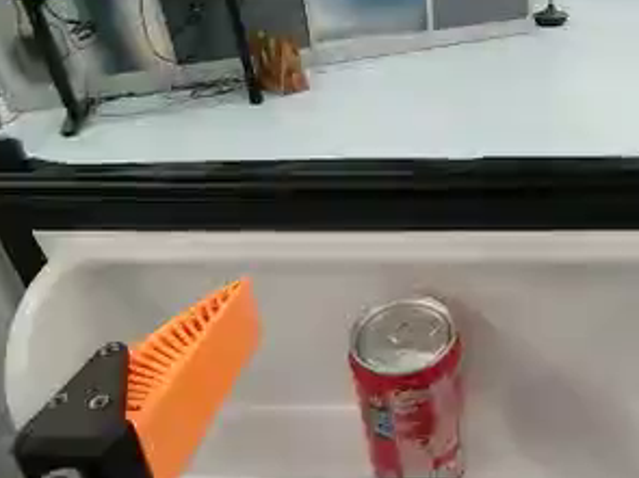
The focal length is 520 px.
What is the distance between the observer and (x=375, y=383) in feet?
0.832

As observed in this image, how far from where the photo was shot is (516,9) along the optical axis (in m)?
3.660

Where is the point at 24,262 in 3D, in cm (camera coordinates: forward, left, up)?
(35.8, 16.2, -1.1)

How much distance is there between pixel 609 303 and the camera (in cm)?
25.3

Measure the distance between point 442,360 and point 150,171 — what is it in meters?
0.178

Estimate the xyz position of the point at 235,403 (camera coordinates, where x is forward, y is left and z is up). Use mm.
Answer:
(372, 49, -103)

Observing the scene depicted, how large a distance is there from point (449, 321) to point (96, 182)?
0.650 feet

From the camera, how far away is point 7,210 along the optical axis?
0.334 meters

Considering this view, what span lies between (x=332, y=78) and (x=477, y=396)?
125.53 inches

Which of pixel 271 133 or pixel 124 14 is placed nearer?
pixel 271 133

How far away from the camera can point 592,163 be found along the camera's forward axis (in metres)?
0.227

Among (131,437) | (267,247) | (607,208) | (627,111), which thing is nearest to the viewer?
(131,437)

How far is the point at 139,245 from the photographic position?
31.2 cm

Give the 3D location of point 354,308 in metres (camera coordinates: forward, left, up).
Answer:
(0.302, -0.021, -0.038)

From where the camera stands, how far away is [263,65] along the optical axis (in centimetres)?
317.1

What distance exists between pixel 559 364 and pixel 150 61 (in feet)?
11.375

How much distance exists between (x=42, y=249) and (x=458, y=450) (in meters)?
0.255

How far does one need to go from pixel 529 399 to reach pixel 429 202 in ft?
0.477

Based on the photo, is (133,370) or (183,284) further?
(183,284)

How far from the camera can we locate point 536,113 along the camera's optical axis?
2.382 m

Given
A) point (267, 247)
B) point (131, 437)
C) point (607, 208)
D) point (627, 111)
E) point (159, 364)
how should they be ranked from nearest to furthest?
1. point (131, 437)
2. point (159, 364)
3. point (607, 208)
4. point (267, 247)
5. point (627, 111)

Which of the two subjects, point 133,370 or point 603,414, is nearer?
point 133,370

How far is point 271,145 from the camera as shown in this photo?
2.516m
